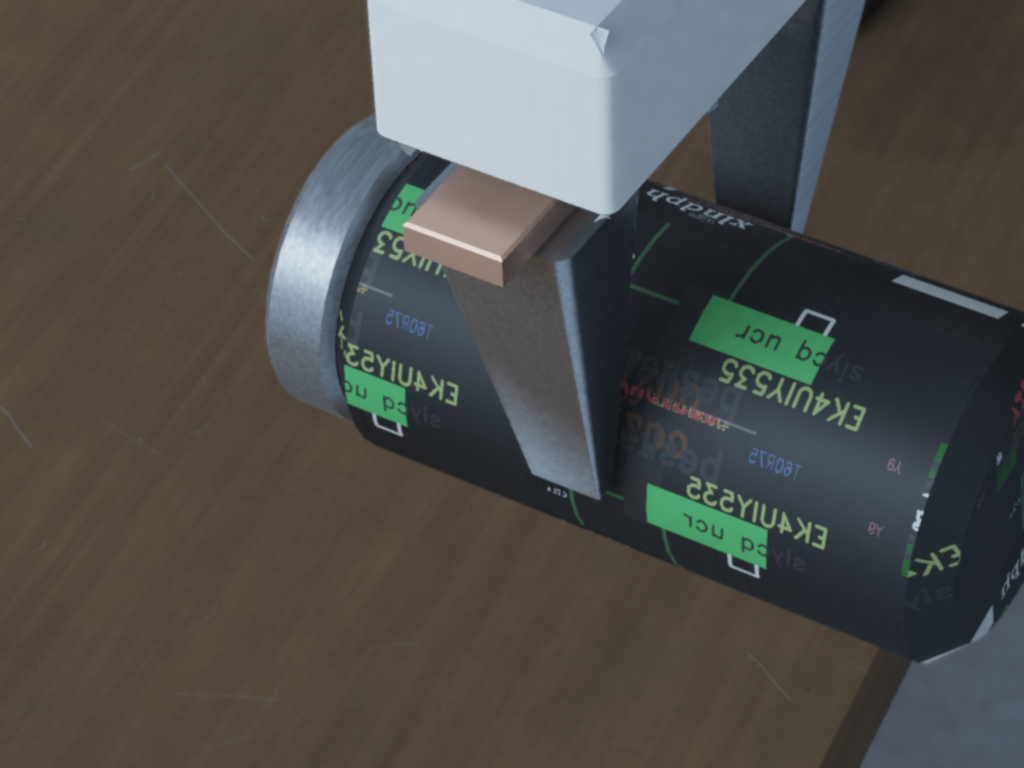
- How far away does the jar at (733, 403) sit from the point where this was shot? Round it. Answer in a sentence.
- The depth at the jar at (733, 403) is 58 centimetres.
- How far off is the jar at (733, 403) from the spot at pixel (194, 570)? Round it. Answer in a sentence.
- The straight-line distance between the spot at pixel (194, 570) and the jar at (733, 403) is 30 centimetres.
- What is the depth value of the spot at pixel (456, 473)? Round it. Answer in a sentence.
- The range from the camera to the spot at pixel (456, 473) is 62 centimetres.
